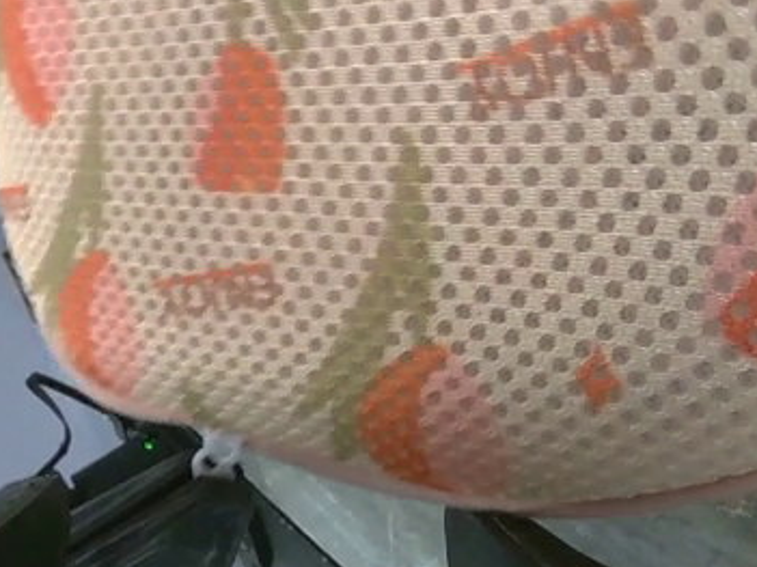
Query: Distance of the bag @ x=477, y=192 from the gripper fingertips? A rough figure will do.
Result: 70 mm
